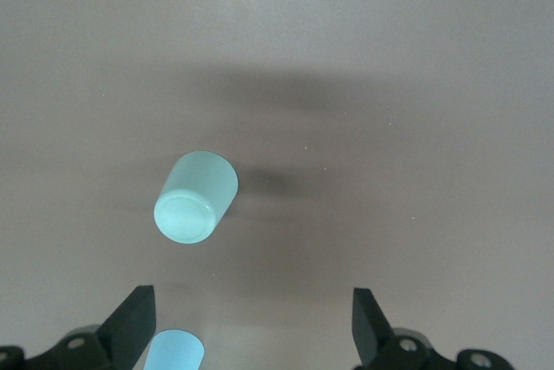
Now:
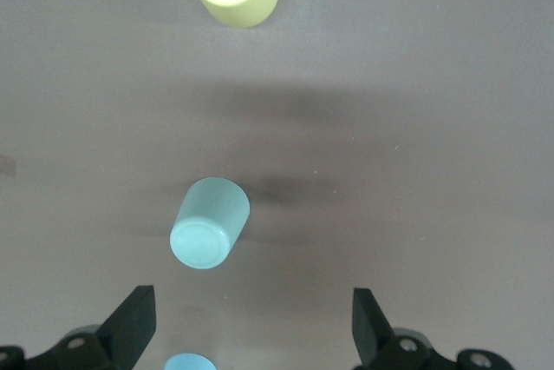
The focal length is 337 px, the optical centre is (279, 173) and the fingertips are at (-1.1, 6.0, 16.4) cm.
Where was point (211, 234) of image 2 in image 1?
[197, 208]
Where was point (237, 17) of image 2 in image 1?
out of view
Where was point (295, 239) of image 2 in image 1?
[284, 219]
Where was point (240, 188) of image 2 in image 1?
[229, 163]
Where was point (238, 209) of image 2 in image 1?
[226, 185]
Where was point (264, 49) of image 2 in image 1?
[255, 17]
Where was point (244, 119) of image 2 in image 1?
[234, 92]
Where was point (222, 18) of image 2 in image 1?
out of view
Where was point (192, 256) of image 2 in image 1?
[177, 230]
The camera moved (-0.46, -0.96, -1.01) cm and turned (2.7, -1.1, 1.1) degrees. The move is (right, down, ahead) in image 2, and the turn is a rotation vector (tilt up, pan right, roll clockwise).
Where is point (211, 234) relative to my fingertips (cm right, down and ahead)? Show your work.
Match in image 1: (197, 208)
Lens distortion: small
With the camera's turn undone = (197, 208) rotated by (-2.7, 1.1, -1.1) degrees = (204, 225)
Shift in y = 225 − 234 = -9 px, too small to triangulate
Depth by eye ≈ 30.5 cm
Right of the camera = (x − centre x) × depth ÷ focal length = (211 − 279) × 30.5 ÷ 337 = -6.2 cm
Down from the camera = (y − centre y) × depth ÷ focal length = (234 − 173) × 30.5 ÷ 337 = 5.5 cm
From the fingertips = (right, down, depth) − fingertips = (-6.2, 5.5, 30.5) − (-1.1, 6.0, 16.4) = (-5.1, -0.5, 14.1) cm
Would the fingertips close on that exact spot? no
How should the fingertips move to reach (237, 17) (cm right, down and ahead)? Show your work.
Match in image 1: out of view, so can't triangulate
Depth by eye ≈ 28.5 cm
Right of the camera = (x − centre x) × depth ÷ focal length = (237 − 279) × 28.5 ÷ 337 = -3.6 cm
Down from the camera = (y − centre y) × depth ÷ focal length = (17 − 173) × 28.5 ÷ 337 = -13.2 cm
From the fingertips = (right, down, depth) − fingertips = (-3.6, -13.2, 28.5) − (-1.1, 6.0, 16.4) = (-2.5, -19.2, 12.1) cm
Would the fingertips close on that exact spot? no
